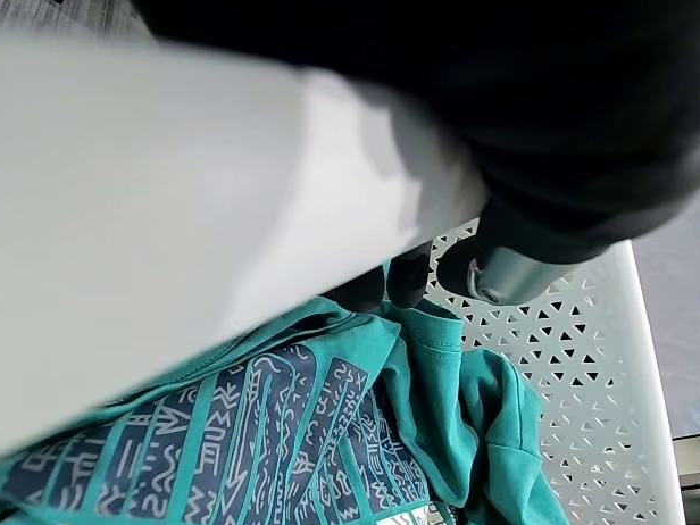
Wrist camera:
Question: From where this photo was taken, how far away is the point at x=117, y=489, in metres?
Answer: About 0.094 metres

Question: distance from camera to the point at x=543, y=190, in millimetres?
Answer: About 62 millimetres

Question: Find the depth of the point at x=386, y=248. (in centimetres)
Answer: About 7.2 centimetres

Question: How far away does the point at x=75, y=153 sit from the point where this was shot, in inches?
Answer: About 1.6 inches

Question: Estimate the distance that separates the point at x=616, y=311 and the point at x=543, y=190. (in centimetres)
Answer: About 19.4 centimetres

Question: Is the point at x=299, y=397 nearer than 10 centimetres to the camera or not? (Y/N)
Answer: N

